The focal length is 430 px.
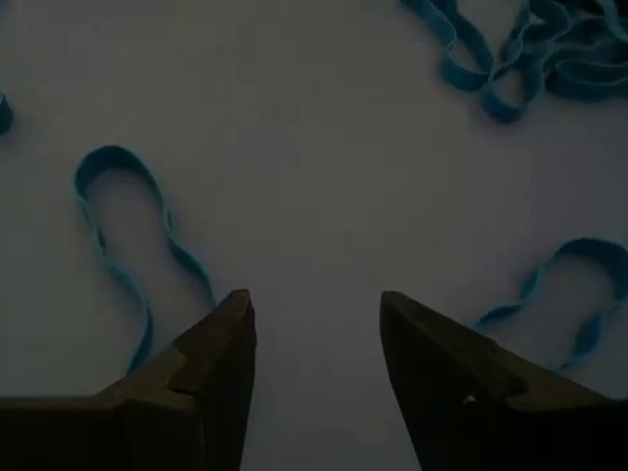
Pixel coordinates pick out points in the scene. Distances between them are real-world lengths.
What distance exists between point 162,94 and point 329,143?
11.4 centimetres

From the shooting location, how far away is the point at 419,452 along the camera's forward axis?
8.6 centimetres

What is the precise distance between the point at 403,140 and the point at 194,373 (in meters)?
0.25

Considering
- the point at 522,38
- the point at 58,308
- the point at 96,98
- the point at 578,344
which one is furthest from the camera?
the point at 522,38

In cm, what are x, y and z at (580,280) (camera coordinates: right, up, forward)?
(14.4, -2.5, 23.9)

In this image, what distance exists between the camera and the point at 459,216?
0.832 ft

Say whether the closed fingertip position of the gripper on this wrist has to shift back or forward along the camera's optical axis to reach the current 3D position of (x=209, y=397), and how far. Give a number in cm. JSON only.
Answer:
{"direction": "back", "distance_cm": 4.7}

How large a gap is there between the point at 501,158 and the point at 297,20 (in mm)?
200

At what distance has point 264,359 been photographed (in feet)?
0.60

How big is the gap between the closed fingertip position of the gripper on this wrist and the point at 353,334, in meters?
0.09

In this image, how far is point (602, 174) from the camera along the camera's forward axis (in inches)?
11.79

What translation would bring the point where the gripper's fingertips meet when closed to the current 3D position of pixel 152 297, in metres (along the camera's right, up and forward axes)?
(-0.076, -0.009, 0.079)

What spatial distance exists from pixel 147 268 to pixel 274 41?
0.723 feet

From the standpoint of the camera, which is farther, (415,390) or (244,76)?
(244,76)

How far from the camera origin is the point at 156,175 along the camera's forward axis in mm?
231

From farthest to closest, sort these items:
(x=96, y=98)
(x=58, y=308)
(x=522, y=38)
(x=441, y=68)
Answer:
(x=522, y=38)
(x=441, y=68)
(x=96, y=98)
(x=58, y=308)

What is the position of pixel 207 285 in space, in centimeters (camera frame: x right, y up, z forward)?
(-5.0, -2.4, 19.6)

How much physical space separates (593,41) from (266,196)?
349 mm

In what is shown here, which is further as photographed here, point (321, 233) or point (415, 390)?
point (321, 233)

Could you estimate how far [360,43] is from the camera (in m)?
0.35

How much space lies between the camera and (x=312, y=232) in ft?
0.75

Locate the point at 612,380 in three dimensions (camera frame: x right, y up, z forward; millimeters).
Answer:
(139, -68, 207)

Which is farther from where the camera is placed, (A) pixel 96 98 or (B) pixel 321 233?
(A) pixel 96 98

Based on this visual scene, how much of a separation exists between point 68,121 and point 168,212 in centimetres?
10.0

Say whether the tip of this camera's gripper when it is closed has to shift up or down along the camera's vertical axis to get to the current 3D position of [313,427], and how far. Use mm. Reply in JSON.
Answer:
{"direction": "down", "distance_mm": 57}

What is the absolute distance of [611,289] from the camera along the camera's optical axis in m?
0.24

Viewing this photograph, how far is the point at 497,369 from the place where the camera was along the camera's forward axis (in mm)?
68
